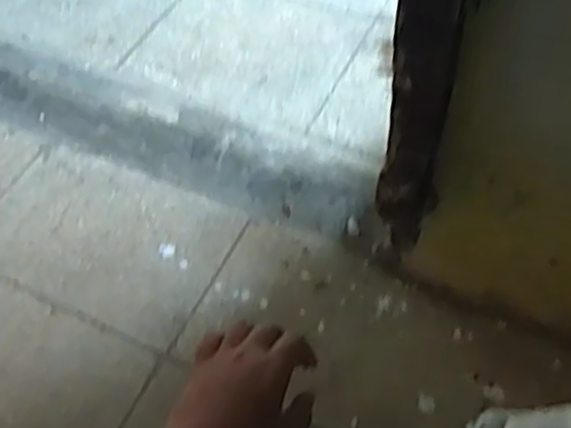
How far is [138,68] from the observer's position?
1053 millimetres

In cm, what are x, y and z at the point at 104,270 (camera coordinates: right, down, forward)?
(-21.2, 6.6, 83.7)

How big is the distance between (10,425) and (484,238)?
1.626 ft

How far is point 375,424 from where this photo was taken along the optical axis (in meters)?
0.725

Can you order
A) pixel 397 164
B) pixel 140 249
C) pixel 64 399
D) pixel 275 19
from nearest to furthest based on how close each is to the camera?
pixel 397 164
pixel 64 399
pixel 140 249
pixel 275 19

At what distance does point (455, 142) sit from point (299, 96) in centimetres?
40.9

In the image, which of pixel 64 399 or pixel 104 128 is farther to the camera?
pixel 104 128

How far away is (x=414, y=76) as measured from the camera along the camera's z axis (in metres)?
0.561

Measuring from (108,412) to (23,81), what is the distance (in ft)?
1.724

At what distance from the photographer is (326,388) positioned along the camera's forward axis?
2.449ft

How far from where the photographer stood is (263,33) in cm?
109.4

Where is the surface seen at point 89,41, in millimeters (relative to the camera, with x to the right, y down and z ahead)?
(-306, -268, 1087)

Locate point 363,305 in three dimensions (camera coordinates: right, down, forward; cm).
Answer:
(8.3, 9.9, 80.4)

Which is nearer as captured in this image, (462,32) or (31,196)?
(462,32)

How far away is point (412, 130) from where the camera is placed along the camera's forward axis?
1.988 feet

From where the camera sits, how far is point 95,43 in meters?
1.086

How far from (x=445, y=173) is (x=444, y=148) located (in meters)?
0.030

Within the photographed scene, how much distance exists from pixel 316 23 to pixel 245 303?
50.7cm

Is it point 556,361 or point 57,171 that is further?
point 57,171

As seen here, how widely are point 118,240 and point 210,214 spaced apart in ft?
0.380

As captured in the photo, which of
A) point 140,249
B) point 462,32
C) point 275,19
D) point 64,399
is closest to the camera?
point 462,32

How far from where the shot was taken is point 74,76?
1.031 metres

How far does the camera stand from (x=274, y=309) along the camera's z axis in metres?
0.803
